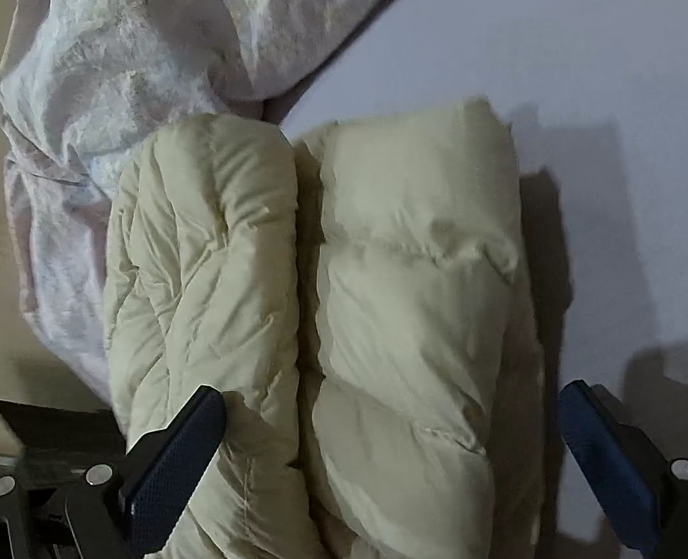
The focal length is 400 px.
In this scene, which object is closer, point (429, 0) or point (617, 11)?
point (617, 11)

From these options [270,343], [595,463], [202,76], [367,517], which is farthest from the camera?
[202,76]

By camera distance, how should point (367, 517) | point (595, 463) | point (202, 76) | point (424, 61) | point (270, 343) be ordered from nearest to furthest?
1. point (595, 463)
2. point (367, 517)
3. point (270, 343)
4. point (424, 61)
5. point (202, 76)

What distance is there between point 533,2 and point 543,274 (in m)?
0.137

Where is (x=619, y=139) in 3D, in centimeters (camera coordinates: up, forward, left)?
(5.1, 11.3, -9.8)

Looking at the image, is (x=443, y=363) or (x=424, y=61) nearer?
(x=443, y=363)

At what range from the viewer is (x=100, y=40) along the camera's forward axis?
239 millimetres

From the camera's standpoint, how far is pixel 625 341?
0.106m

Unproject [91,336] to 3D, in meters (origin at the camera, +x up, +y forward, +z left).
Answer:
(-0.099, 0.596, 0.447)

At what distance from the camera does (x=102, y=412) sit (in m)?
1.152

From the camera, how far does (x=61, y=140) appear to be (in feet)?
1.157

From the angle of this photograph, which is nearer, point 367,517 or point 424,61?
point 367,517

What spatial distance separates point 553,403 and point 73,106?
0.461 metres

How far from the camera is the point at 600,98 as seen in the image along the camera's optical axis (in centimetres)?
11.9

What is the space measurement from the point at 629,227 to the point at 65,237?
617 mm

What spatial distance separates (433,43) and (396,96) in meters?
0.039

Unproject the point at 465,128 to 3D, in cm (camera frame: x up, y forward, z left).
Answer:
(4.3, 10.4, -3.4)

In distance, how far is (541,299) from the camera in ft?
0.441

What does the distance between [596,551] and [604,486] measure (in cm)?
5.9

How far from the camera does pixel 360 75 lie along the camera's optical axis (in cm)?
24.9

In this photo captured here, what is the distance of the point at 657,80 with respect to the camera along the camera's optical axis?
0.325 ft

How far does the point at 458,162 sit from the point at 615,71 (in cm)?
8.9

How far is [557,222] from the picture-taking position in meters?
0.132
